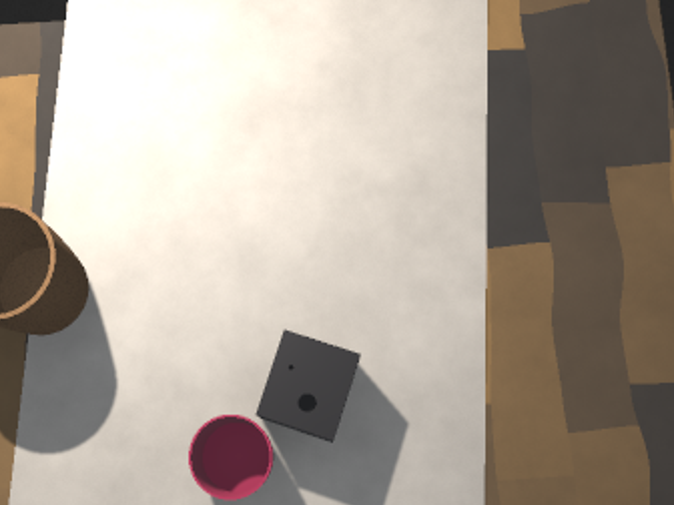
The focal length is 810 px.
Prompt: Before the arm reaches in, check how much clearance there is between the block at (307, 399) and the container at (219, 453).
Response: Roughly 0.5 centimetres.

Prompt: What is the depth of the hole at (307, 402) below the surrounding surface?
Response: Roughly 1.2 centimetres.

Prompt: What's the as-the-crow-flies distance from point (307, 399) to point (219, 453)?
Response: Roughly 9.8 centimetres.

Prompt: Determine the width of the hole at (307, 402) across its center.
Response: Roughly 1.5 centimetres.

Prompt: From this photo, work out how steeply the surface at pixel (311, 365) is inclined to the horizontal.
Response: Roughly 0°.

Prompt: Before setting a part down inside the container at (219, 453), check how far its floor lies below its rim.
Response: Roughly 5.0 centimetres.

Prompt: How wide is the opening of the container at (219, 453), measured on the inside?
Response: Roughly 6.2 centimetres.

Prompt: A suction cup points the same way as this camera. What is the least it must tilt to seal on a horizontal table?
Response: Roughly 15°.

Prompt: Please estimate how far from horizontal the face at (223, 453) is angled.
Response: Roughly 0°.

